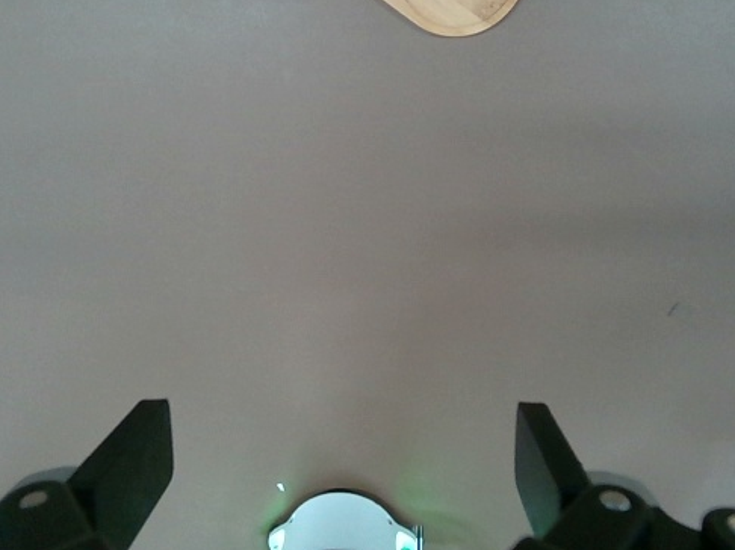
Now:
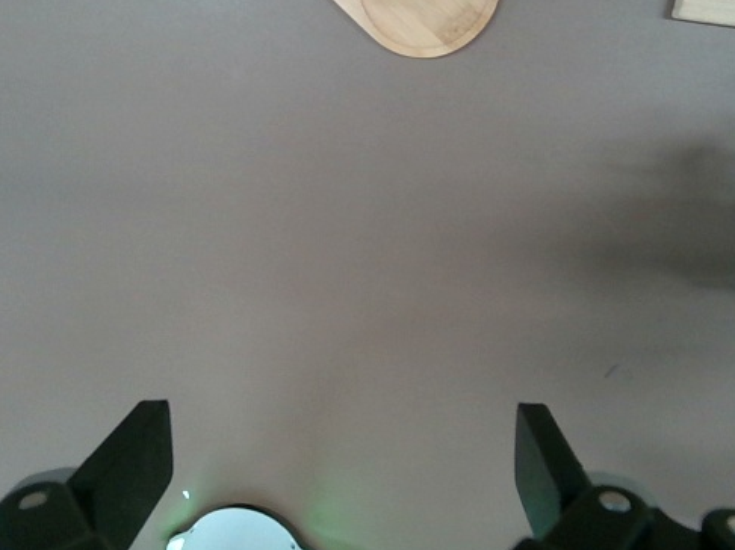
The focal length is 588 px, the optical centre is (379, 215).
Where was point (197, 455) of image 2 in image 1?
[287, 447]
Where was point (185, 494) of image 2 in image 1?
[279, 486]
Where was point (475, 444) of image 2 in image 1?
[553, 399]
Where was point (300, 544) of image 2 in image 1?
[396, 520]
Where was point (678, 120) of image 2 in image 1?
[708, 62]
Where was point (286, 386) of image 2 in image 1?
[366, 367]
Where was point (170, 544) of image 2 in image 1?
[271, 537]
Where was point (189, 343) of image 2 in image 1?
[269, 339]
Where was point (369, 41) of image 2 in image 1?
[411, 27]
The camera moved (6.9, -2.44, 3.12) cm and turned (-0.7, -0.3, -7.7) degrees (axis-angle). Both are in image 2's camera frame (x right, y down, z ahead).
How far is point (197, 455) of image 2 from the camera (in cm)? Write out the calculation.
Same point in image 1: (287, 447)
Lens distortion: small
Without the rotation = (287, 447) rotated by (0.7, 0.3, 7.7) degrees = (261, 424)
Parallax in x = 261 - 197 = 64 px
Pixels from centre = 261 - 379 = -118 px
Depth = (focal length * move right - pixels from centre * move ahead) / parallax = (588 * 6.9 - (-118) * 3.12) / 64 = (4057.2 - (-368.16)) / 64 = 4425.36 / 64 = 69.1 cm
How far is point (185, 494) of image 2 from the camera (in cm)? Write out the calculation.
Same point in image 1: (279, 486)
Lens distortion: small
Without the rotation = (279, 486) rotated by (0.7, 0.3, 7.7) degrees = (248, 462)
Parallax in x = 248 - 185 = 63 px
Pixels from centre = 248 - 379 = -131 px
Depth = (focal length * move right - pixels from centre * move ahead) / parallax = (588 * 6.9 - (-131) * 3.12) / 63 = (4057.2 - (-408.72)) / 63 = 4465.92 / 63 = 70.9 cm
